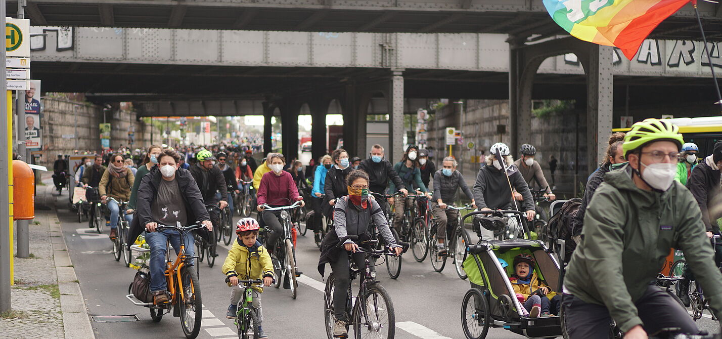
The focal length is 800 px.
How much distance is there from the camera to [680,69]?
28.1 m

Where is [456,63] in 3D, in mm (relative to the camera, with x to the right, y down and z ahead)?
(3207, -3564, 26906)

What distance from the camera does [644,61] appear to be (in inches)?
1091

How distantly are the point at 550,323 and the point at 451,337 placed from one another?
138 centimetres

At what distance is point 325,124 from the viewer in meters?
41.0

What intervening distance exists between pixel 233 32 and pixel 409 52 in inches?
231

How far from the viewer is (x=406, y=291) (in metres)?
9.73

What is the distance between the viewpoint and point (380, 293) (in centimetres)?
591

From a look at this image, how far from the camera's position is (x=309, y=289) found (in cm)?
1009

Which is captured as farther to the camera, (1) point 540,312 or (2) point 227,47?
(2) point 227,47

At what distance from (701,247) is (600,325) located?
1.69 ft

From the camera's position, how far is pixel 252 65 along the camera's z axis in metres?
25.6

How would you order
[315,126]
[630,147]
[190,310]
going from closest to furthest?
[630,147] < [190,310] < [315,126]

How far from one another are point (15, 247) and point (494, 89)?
26006 mm

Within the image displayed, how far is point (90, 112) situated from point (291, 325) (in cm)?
6302

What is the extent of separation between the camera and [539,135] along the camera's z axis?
52.3 meters

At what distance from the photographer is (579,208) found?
6043 millimetres

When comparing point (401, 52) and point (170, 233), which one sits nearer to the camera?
point (170, 233)

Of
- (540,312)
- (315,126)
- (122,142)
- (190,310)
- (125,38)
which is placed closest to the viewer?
(540,312)

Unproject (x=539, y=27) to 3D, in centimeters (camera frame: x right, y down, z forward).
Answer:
(402, -319, 1802)

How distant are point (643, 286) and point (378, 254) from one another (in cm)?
314

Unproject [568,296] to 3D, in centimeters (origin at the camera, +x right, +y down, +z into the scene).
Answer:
(91, 56, 351)

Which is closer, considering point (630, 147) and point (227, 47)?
point (630, 147)
